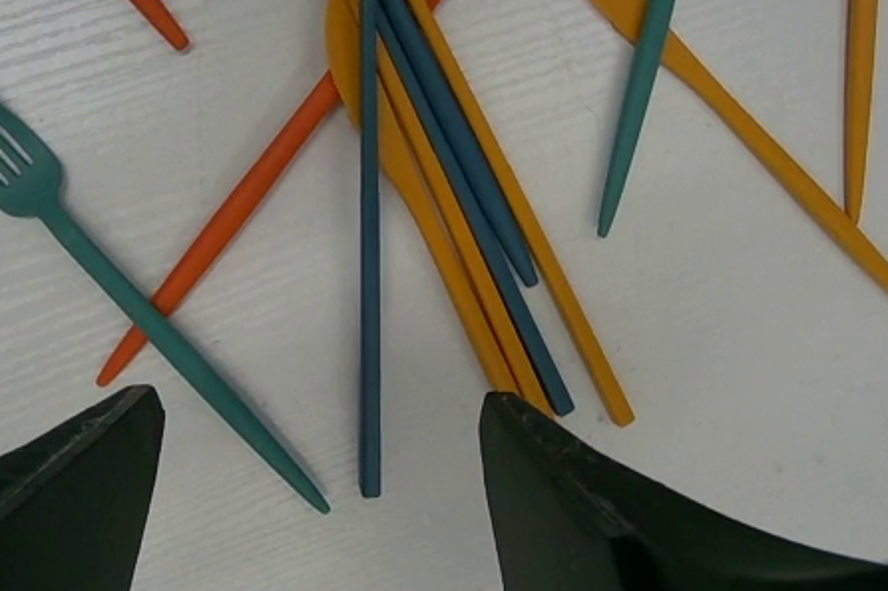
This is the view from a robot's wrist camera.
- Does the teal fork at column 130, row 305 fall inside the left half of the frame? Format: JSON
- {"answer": "yes"}
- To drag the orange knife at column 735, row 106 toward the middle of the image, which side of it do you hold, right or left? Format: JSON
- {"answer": "left"}
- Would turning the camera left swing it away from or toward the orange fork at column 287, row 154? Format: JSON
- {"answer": "toward"}
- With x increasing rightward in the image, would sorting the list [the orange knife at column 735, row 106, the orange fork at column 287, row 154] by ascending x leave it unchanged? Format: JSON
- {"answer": "no"}
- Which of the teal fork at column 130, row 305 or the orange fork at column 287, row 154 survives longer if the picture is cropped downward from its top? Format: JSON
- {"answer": "the teal fork"}
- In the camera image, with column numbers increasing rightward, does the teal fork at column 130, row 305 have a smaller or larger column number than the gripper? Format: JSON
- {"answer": "smaller"}
